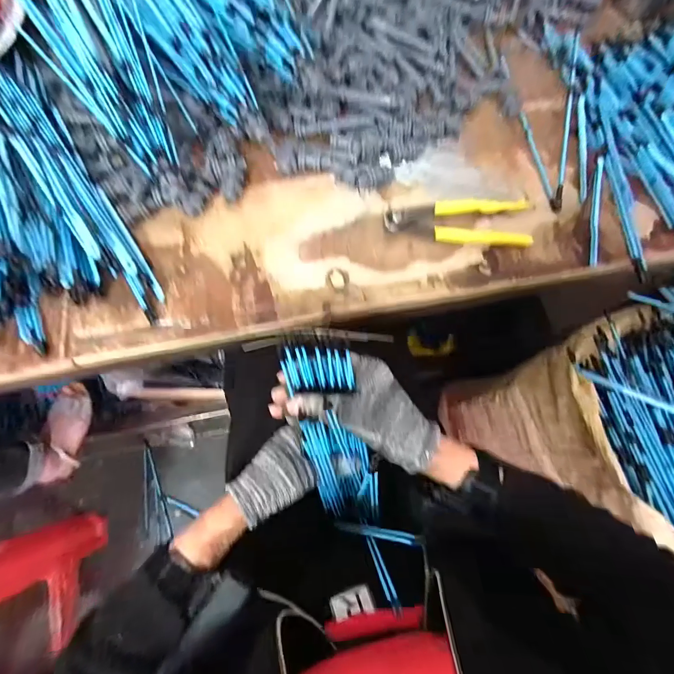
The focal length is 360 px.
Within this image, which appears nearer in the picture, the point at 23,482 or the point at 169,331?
the point at 169,331

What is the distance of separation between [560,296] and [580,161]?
573 millimetres

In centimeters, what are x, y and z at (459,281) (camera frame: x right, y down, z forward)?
(13.4, -6.0, 39.5)

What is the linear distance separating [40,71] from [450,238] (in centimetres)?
51.0

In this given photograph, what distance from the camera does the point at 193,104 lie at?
41.8 centimetres

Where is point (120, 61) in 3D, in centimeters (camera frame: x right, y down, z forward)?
(-23.4, -29.8, 38.9)

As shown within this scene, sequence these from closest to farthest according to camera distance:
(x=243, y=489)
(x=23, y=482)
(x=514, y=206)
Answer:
(x=243, y=489) < (x=514, y=206) < (x=23, y=482)

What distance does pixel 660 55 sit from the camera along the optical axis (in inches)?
17.94

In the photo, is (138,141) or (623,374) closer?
(138,141)

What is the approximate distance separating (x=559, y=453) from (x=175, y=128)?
661mm

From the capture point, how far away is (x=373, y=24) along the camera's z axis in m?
0.471

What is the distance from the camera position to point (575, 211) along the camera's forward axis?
16.76 inches

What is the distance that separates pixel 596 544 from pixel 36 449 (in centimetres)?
97.8

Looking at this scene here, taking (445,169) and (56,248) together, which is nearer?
(56,248)

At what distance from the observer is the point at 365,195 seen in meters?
0.429

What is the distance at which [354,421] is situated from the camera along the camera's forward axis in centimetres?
30.1

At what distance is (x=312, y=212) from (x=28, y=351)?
33.1 cm

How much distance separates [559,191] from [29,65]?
2.075ft

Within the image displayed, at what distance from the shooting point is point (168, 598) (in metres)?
0.294

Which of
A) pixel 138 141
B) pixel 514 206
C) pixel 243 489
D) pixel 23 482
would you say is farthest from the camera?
pixel 23 482

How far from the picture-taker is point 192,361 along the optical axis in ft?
3.034

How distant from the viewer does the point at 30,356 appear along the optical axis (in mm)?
365

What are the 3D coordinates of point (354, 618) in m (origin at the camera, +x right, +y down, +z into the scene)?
(0.016, 0.270, 0.346)
